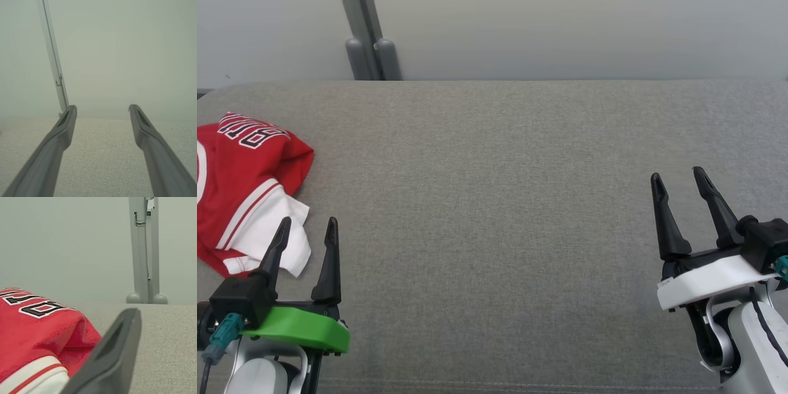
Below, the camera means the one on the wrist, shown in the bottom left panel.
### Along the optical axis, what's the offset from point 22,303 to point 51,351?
Approximately -47 mm.

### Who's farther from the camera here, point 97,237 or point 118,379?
Point 97,237 is the farther one.

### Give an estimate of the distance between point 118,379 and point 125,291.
Approximately 712 mm.

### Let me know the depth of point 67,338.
The camera is 303 mm from point 67,338.

